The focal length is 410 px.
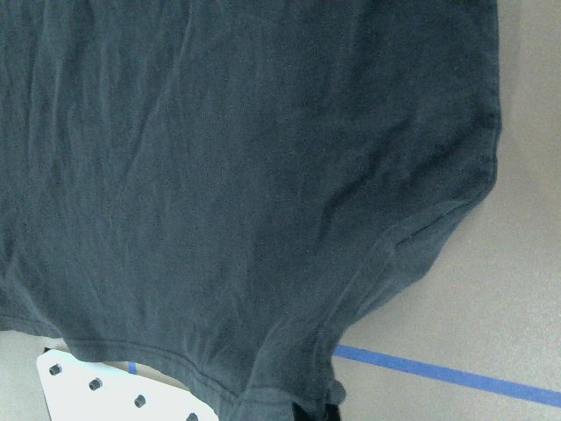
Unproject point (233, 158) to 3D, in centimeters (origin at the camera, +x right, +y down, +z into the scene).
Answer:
(-3.2, -3.4, 27.4)

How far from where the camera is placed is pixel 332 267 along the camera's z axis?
26.3cm

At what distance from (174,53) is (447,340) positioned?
25.4cm

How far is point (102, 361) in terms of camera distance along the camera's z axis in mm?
403

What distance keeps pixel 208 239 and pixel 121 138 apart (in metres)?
0.10

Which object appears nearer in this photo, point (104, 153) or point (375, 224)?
point (375, 224)

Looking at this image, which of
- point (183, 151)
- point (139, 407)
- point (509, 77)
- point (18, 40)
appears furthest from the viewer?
point (139, 407)

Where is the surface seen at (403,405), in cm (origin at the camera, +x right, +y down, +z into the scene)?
(8.2, 13.2, 27.2)

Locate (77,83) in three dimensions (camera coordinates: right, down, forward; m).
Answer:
(-0.161, -0.099, 0.319)

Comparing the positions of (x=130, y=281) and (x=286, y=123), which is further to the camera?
(x=130, y=281)

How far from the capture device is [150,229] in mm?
326

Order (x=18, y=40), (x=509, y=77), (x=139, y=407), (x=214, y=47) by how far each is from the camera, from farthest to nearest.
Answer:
(x=139, y=407), (x=18, y=40), (x=214, y=47), (x=509, y=77)

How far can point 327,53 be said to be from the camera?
0.755 feet

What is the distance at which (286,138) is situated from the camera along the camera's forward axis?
0.835 feet

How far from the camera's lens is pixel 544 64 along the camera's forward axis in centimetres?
19.0

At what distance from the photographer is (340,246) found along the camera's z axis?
0.845 ft

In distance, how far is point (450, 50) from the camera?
0.20 meters

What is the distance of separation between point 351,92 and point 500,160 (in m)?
0.09

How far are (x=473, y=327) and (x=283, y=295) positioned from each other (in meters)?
0.12

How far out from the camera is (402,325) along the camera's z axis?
0.26m

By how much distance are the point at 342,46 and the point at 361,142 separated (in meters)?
0.05

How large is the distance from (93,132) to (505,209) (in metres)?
0.30

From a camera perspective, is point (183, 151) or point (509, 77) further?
point (183, 151)
